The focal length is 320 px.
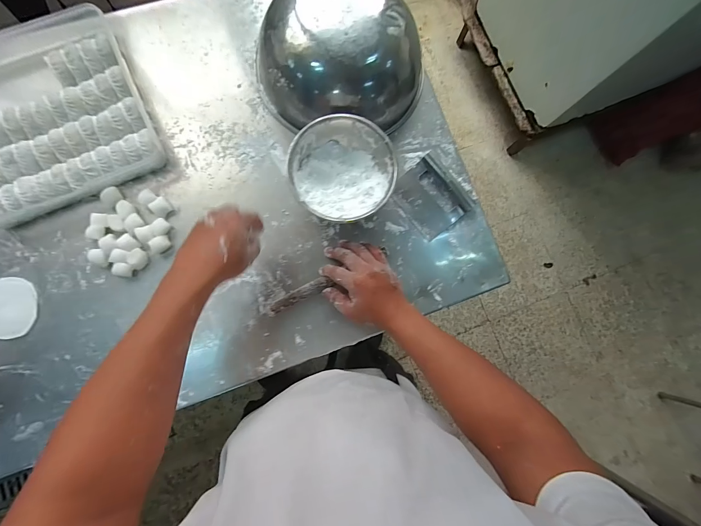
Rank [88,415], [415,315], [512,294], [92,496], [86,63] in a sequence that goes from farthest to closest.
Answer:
[512,294] > [86,63] > [415,315] > [88,415] > [92,496]

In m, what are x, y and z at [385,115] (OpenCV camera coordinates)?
(0.065, -0.272, 0.583)

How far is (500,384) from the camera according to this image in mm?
391

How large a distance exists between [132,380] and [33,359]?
35.5 cm

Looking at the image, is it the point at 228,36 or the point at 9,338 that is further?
the point at 228,36

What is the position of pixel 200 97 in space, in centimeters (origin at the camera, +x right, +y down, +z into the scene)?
(-26.9, -29.6, 56.7)

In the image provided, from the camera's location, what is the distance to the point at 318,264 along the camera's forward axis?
0.55 metres

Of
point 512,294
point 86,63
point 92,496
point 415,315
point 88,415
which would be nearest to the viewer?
point 92,496

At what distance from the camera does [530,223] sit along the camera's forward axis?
153.0cm

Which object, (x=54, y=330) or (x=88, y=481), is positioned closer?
(x=88, y=481)

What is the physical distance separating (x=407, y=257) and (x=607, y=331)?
1.45 m

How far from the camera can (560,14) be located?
1185 millimetres

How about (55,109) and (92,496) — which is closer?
(92,496)

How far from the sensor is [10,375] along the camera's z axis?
0.49 metres

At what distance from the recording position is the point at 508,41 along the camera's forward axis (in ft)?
4.50

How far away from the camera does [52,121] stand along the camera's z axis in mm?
522

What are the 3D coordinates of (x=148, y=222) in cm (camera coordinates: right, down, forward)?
(-34.3, -6.9, 53.6)

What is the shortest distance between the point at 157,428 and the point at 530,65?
1.71 m

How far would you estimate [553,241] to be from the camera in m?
1.51

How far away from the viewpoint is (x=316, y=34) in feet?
1.58

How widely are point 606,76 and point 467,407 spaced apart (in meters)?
1.29

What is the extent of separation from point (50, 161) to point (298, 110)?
0.41 metres

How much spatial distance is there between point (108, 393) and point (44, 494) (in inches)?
3.03
